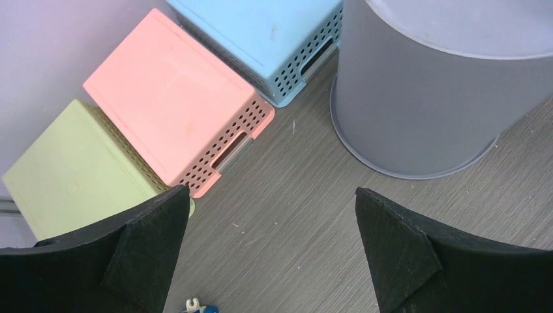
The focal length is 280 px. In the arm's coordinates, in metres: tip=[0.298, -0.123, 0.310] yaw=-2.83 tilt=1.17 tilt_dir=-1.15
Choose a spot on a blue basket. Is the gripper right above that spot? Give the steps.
Blue basket: at (269, 36)
Spot straight below the gripper: (322, 223)
Error right in the image ≈ -0.059 m
Error up in the image ≈ 0.270 m
Image right, in the arm's axes = (cos(yaw), sin(yaw)) = (cos(-2.83), sin(-2.83)) = (-0.952, -0.307)
Image up, in the arm's axes = (-sin(yaw), cos(yaw)) = (0.307, -0.952)
Move = error right × image right + error up × image up = -0.059 × (-0.952, -0.307) + 0.270 × (0.307, -0.952) = (0.139, -0.239) m
Target = tip + move = (0.298, -0.123) + (0.139, -0.239) = (0.437, -0.362) m
Length of the move = √(0.139² + (-0.239)²) = 0.276 m
Lined up (within 0.02 m)? 0.276 ≥ 0.02, so no
